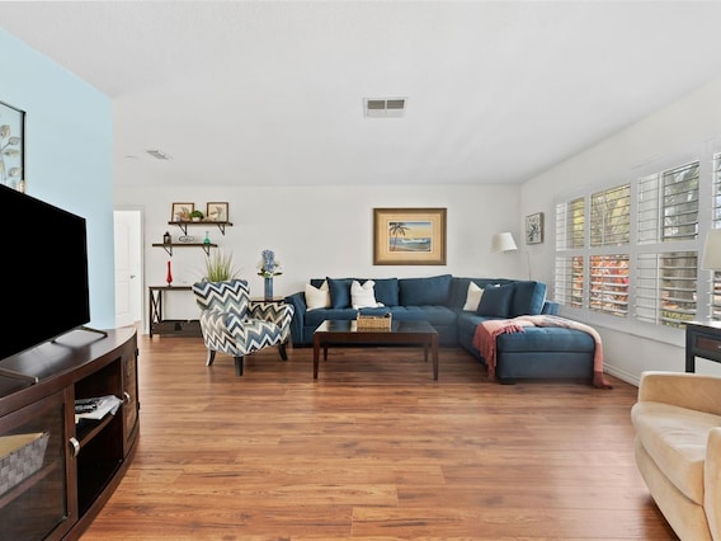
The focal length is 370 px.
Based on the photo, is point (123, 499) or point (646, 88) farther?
point (646, 88)

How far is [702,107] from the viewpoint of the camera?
258cm

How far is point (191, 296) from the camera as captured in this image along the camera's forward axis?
579 centimetres

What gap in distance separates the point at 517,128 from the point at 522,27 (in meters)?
1.53

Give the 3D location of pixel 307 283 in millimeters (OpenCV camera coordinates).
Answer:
(-801, 205, 5679)

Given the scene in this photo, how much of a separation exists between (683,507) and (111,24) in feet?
10.7

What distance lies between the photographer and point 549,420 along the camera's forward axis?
254cm

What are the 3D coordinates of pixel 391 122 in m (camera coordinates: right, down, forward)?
(0.27, -1.26, 3.16)

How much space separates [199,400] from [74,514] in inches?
59.6

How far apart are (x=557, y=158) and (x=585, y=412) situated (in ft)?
9.37

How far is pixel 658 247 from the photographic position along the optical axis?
3.05 m

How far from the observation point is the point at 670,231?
2963mm

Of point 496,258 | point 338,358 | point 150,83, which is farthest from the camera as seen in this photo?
point 496,258

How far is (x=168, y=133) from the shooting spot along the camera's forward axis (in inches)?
136

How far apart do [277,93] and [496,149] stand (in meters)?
2.38

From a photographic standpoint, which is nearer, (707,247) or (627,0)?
(627,0)

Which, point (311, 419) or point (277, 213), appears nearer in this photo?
point (311, 419)

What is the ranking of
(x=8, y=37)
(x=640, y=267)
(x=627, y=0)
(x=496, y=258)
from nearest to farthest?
(x=627, y=0), (x=8, y=37), (x=640, y=267), (x=496, y=258)

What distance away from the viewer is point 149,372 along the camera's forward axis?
3.71 meters

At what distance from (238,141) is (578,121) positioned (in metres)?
3.11

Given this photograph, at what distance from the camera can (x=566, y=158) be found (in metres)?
4.24

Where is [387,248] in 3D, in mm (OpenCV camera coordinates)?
(423, -341, 5720)

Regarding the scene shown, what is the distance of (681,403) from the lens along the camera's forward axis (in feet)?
5.62
